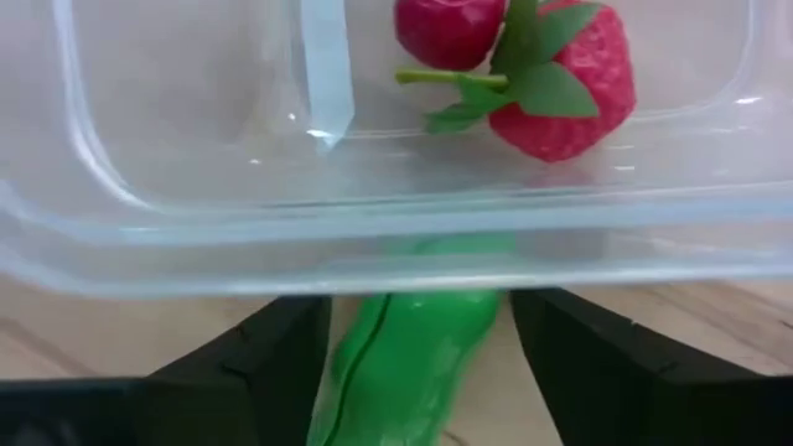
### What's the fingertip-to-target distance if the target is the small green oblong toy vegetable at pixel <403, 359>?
2.0 centimeters.

